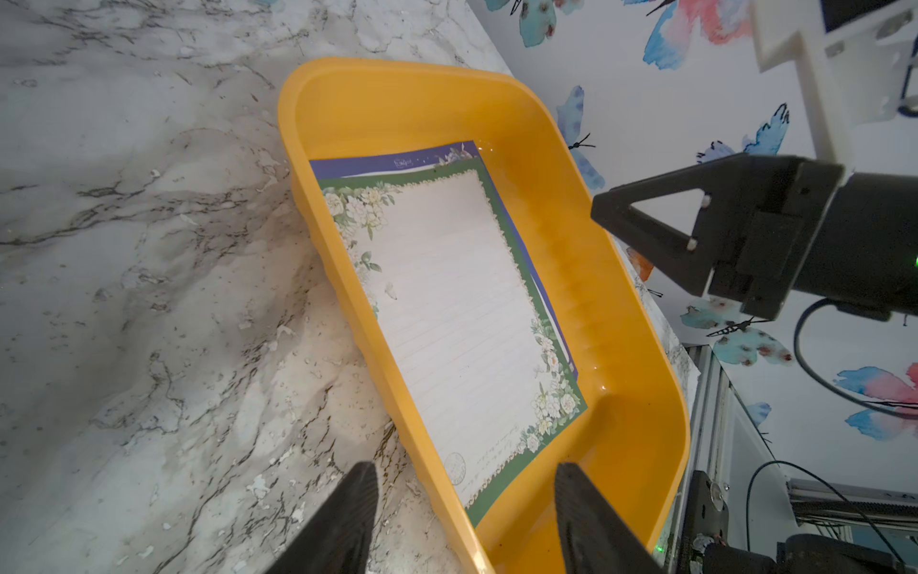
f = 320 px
[request] tool tip to the shallow yellow-orange plastic tray near (355, 108), in tool frame
[mm] No need to be exact.
[reply] left: 70 millimeters, up: 94 millimeters, forward: 174 millimeters
